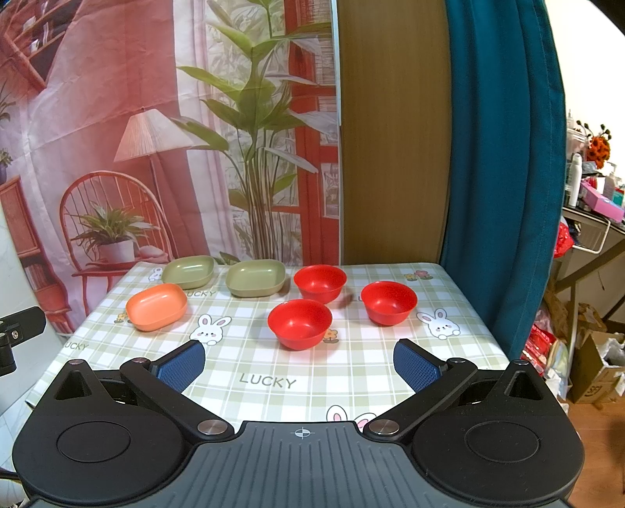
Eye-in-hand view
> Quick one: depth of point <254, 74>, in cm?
About 58.5 centimeters from the camera.
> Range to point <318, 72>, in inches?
Its depth is about 23.1 inches.
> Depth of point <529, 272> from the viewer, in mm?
Depth: 416 millimeters.
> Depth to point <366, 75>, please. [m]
It's roughly 0.590 meters from the lens.
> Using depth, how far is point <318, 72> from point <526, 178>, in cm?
approx 51.2 centimeters
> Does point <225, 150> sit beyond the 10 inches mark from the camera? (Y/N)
Y
